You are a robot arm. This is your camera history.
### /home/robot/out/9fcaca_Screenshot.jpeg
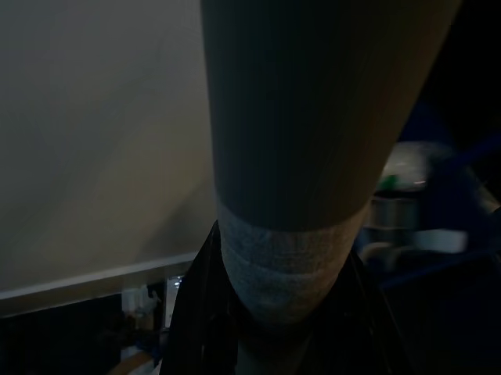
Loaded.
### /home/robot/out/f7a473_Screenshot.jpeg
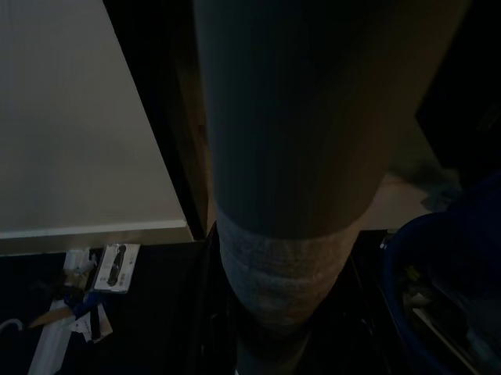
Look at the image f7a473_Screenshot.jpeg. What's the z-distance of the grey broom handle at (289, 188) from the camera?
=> Around 5.1 centimeters
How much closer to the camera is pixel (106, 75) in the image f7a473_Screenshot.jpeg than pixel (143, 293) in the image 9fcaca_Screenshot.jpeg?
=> 30.8 centimeters
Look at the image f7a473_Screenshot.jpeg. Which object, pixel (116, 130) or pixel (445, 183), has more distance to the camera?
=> Pixel (445, 183)
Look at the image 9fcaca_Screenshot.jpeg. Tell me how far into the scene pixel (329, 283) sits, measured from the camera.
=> Around 6.5 centimeters
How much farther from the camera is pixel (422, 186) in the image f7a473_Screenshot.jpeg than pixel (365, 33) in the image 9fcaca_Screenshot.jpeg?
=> 86.0 centimeters
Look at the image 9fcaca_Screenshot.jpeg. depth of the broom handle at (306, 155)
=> Around 4.8 centimeters
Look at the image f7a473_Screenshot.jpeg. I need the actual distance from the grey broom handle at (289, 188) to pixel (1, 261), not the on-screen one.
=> Around 101.9 centimeters
